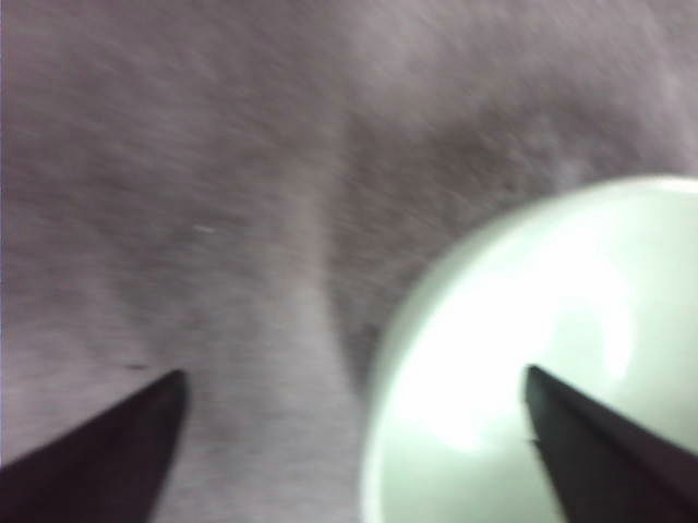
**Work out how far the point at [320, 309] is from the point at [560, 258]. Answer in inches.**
3.2in or so.

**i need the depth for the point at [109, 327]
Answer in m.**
Estimated at 0.149m.

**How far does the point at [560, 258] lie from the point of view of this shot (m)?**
Depth: 0.164m.

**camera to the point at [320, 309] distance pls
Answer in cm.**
It's roughly 16.1cm from the lens.

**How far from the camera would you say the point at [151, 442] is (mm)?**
Looks like 104mm.

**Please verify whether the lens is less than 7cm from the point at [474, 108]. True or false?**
False

